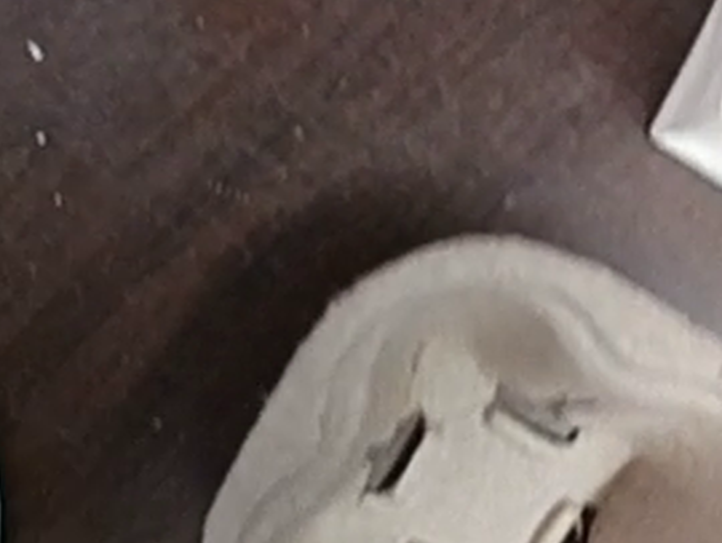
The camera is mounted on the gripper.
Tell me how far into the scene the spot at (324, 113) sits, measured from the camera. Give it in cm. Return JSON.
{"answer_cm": 20.3}
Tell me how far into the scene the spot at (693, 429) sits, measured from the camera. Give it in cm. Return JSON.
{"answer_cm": 16.1}
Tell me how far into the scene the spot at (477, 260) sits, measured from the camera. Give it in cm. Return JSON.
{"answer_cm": 15.9}
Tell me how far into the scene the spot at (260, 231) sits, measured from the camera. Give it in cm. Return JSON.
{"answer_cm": 20.2}
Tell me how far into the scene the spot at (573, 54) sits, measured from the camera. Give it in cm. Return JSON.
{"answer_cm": 20.4}
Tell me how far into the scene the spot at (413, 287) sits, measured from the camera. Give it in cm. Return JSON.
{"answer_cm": 16.2}
